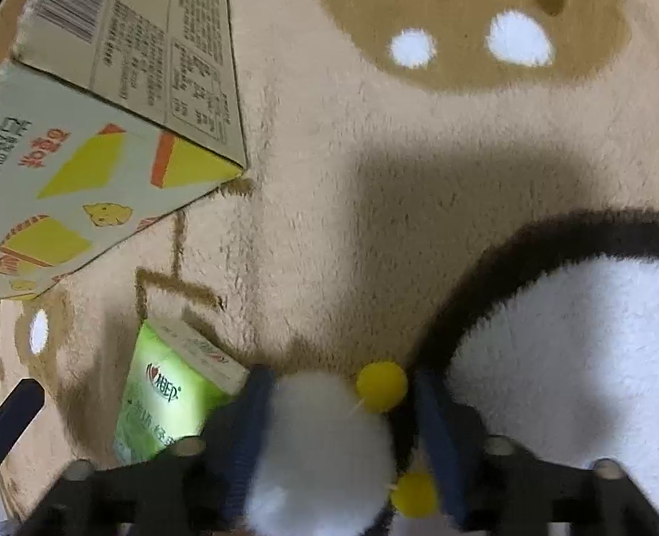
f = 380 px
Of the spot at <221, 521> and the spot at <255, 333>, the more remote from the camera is the spot at <255, 333>.
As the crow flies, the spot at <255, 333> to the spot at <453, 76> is 12.7 centimetres.
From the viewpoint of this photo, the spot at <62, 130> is 9.1 centimetres away.
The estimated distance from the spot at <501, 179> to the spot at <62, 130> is 14.3 centimetres.
